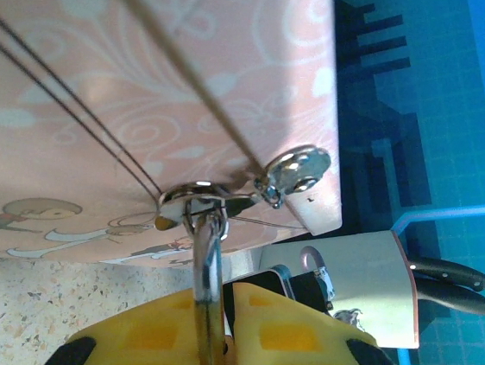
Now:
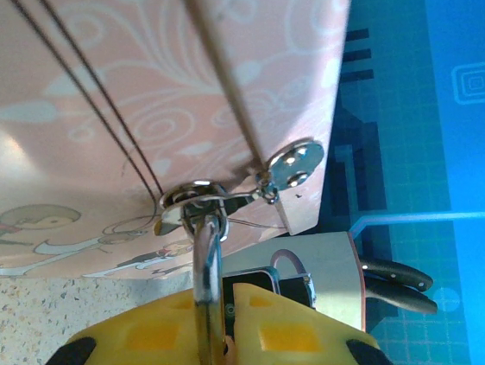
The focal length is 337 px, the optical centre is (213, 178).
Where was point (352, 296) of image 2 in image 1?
[402, 298]
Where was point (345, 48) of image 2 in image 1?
[377, 38]
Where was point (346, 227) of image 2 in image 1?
[388, 225]
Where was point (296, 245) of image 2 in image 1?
[337, 245]
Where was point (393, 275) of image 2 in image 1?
[444, 274]
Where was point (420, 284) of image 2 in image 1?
[476, 284]
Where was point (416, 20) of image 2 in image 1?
[455, 1]
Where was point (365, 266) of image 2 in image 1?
[413, 266]
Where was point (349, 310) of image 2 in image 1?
[399, 313]
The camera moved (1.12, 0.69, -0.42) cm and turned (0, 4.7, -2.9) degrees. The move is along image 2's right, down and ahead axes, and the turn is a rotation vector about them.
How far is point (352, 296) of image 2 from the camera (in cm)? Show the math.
Same point in image 1: (402, 298)
Lens distortion: small
Corrected for the turn = (402, 298) rotated by (0, -4.7, 2.9) degrees = (361, 302)
Parallax in x = 361 - 352 = 9 px, too small to triangulate
Estimated depth ≈ 44.6 cm
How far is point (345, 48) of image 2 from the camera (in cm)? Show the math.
Same point in image 1: (377, 38)
Lens distortion: small
Corrected for the turn = (377, 38) rotated by (0, -4.7, 2.9) degrees = (351, 51)
Parallax in x = 351 - 345 = 6 px, too small to triangulate
Estimated depth ≈ 69.0 cm
